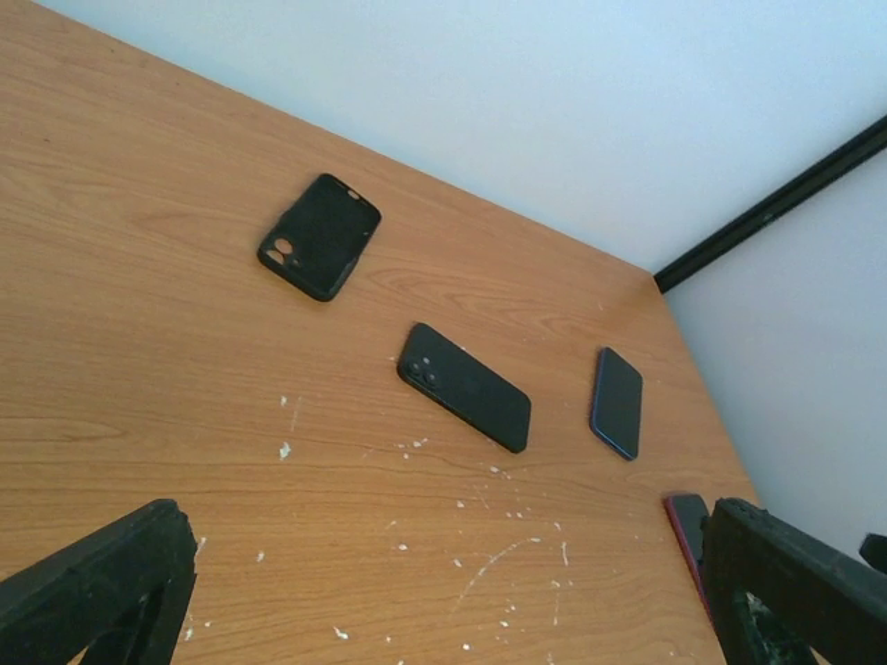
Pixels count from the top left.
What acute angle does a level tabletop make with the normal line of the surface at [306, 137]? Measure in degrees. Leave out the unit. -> 90
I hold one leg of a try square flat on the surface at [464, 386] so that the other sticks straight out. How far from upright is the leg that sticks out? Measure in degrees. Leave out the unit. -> 0
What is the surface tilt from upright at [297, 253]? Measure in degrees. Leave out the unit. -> 89
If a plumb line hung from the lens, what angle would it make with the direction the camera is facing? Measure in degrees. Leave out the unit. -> 50
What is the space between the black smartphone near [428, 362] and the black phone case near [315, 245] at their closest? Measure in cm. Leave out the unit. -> 7.3
